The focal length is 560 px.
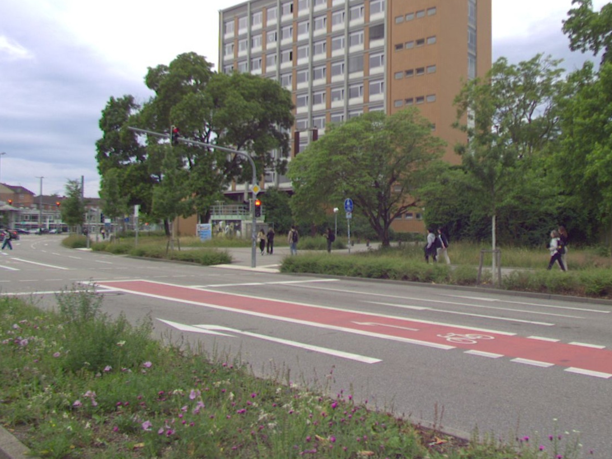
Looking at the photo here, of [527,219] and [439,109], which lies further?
[439,109]

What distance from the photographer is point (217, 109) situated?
2252 inches

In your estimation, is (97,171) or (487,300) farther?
(97,171)

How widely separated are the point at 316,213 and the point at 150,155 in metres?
28.3

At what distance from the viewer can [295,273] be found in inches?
897

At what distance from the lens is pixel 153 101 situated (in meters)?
58.8

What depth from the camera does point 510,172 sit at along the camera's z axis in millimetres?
16767

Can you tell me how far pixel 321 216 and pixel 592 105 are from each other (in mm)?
15696

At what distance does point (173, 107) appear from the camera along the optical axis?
57.2m

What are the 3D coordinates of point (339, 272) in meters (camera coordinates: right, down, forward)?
(1.29, 1.57, 21.05)

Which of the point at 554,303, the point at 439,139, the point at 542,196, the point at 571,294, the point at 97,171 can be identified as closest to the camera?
the point at 554,303

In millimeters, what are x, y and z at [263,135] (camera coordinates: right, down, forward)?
(-4480, -9755, 60034)

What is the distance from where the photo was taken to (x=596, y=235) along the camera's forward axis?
103ft

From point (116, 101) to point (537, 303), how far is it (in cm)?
5852

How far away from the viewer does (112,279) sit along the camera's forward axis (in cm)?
1981

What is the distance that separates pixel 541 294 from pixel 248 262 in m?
17.9

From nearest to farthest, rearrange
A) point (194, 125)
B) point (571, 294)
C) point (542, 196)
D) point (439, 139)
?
point (571, 294) < point (439, 139) < point (542, 196) < point (194, 125)

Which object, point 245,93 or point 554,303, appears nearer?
point 554,303

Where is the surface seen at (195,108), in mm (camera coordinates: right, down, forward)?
(-10804, -11587, 56162)

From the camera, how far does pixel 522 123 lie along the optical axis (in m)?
45.4

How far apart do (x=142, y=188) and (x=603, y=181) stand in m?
47.7

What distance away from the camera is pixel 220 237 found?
52144 millimetres

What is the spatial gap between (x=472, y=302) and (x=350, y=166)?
1488 cm
